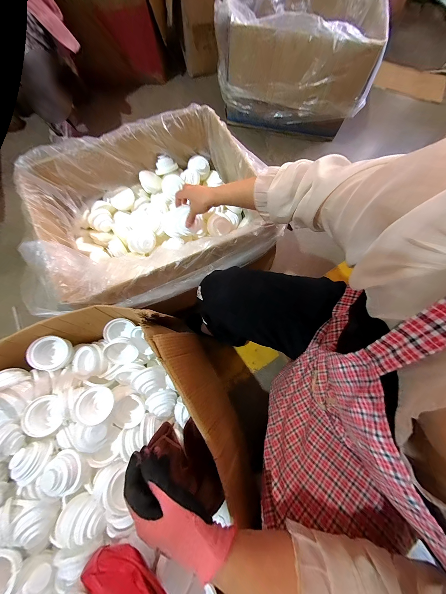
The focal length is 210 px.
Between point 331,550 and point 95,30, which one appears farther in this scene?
point 95,30

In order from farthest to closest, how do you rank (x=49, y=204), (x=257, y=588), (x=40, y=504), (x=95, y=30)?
(x=95, y=30) > (x=49, y=204) > (x=40, y=504) > (x=257, y=588)

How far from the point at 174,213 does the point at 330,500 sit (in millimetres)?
749

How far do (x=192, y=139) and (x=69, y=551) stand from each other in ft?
3.40

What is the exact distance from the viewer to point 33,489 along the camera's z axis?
0.39 metres

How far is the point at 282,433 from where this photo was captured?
0.38 metres

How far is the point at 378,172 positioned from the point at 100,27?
1.44 meters

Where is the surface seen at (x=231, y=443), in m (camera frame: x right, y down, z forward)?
(0.018, 0.312, 0.445)

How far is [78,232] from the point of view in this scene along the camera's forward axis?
2.235 feet

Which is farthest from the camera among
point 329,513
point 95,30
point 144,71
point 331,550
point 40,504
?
point 144,71

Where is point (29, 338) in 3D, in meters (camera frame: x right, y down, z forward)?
(-0.425, 0.091, 0.459)

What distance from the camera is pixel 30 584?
357 millimetres

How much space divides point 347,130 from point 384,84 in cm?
36.3

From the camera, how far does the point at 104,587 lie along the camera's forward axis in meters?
0.33

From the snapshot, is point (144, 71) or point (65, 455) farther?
point (144, 71)

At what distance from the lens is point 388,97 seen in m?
1.12

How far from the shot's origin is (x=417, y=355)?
178 mm

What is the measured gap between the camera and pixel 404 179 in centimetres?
18.9

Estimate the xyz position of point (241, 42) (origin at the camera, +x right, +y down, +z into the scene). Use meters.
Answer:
(0.069, -0.938, 0.768)

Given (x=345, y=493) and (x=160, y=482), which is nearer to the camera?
(x=160, y=482)

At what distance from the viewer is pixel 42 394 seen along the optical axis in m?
0.46

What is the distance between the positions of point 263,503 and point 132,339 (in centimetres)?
41.6

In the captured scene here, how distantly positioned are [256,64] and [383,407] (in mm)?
1174
